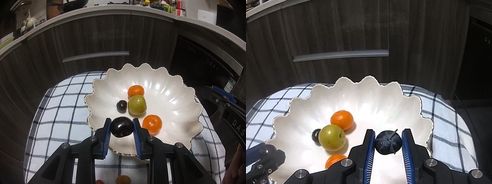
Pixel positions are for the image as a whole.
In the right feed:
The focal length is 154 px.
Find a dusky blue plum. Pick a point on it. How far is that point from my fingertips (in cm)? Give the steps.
Where the fingertips would meet: at (389, 134), depth ~ 12.9 cm
Dusky blue plum: at (388, 141), depth ~ 11.6 cm
Forward = object depth - fingertip depth = 11.6 - 12.9 = -1.3 cm
Right of the fingertips ~ -0.1 cm
Down from the fingertips ~ 0.3 cm
Total distance = sqrt(forward**2 + right**2 + down**2) = sqrt((-1.3)**2 + (-0.1)**2 + 0.3**2) = 1.3 cm
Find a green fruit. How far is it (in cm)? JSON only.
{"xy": [332, 137], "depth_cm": 23.3}
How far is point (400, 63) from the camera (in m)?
0.824
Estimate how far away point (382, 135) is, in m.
0.121
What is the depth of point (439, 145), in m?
0.262
